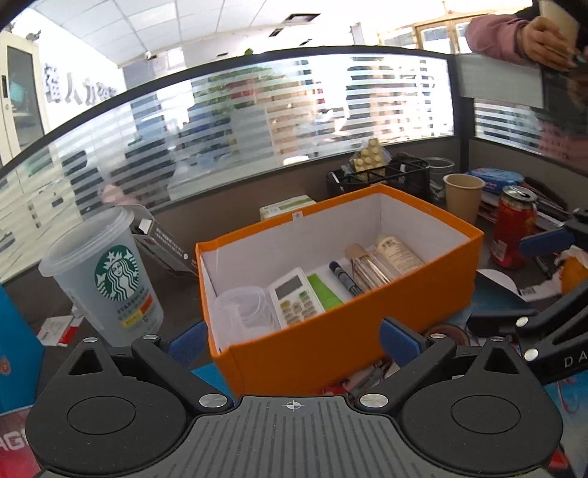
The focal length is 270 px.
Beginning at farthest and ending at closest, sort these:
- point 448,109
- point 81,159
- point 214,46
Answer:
point 214,46 > point 448,109 > point 81,159

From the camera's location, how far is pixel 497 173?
1.446 feet

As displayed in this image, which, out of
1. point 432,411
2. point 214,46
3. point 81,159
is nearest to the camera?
point 432,411

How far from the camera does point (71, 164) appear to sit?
34.3 cm

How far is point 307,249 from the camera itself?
1.291ft

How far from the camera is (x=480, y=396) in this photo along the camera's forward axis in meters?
0.05

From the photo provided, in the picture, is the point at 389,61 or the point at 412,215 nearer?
the point at 412,215

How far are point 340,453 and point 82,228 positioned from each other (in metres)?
0.45

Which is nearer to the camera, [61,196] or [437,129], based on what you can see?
[61,196]

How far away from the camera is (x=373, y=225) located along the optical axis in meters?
0.42

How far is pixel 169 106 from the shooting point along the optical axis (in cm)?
36.9

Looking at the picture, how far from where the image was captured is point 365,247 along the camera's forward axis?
1.414 feet

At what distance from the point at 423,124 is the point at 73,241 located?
2.357ft

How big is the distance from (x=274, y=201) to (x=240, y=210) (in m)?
0.07

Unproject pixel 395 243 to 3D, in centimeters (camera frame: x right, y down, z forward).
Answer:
(14.1, -1.4, 36.9)

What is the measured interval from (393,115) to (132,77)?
4.78 m

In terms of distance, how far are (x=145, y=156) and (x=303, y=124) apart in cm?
28.3

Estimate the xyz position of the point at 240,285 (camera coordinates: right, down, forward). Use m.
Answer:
(-0.076, 0.045, 0.382)

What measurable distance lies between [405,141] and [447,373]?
56.5cm

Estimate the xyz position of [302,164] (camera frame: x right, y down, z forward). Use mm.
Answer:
(14, -163, 483)

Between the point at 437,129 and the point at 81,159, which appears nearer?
the point at 81,159

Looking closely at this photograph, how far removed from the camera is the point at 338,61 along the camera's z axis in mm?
415

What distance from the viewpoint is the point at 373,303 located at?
206mm
